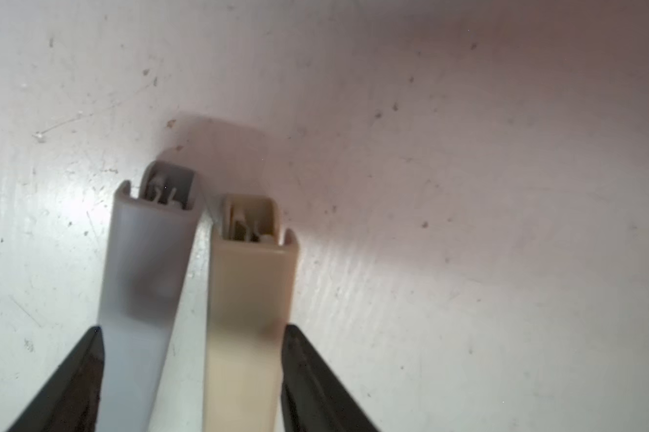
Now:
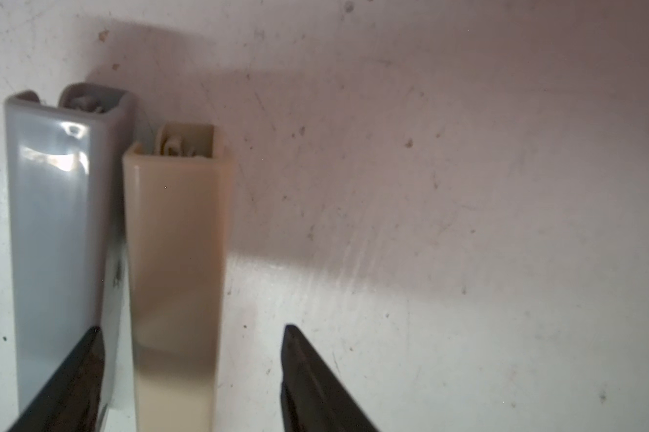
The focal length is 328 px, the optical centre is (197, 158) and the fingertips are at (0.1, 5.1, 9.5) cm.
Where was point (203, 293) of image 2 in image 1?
[256, 350]
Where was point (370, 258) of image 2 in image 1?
[388, 317]
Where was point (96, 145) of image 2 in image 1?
[185, 232]
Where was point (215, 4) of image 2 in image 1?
[266, 105]
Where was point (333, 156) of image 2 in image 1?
[359, 230]
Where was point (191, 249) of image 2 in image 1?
[250, 314]
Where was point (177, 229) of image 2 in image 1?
[241, 298]
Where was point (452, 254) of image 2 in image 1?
[460, 318]
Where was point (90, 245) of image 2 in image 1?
[167, 305]
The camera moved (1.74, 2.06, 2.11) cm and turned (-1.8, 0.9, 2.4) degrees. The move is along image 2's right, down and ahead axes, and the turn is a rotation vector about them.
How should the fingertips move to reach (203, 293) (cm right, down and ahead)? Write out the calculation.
In image 1: (256, 350)
Lens distortion: small
Corrected for the turn = (256, 350) rotated by (1.8, -0.9, -2.4) degrees = (257, 333)
Shift in x = 257 - 203 = 54 px
Pixels from centre = 257 - 197 = 60 px
Depth = (focal length * move right - pixels from centre * move ahead) / shift = (328 * 1.74 - 60 * 2.11) / 54 = (570.72 - 126.6) / 54 = 444.12 / 54 = 8.2 cm
Right of the camera ~ 0.1 cm
Down from the camera ~ 3.2 cm
Offset = (right, down, depth) - fingertips = (0.1, 3.2, 8.2) - (0.1, 5.1, 9.5) = (0.0, -1.9, -1.3) cm
Between the fingers? no
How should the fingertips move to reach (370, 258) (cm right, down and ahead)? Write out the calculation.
In image 1: (388, 317)
Lens distortion: small, but non-square pixels can throw off triangulation
Depth ~ 11.9 cm
Right of the camera ~ 6.3 cm
Down from the camera ~ 3.4 cm
Offset = (right, down, depth) - fingertips = (6.3, 3.4, 11.9) - (0.1, 5.1, 9.5) = (6.2, -1.7, 2.4) cm
Between the fingers? no
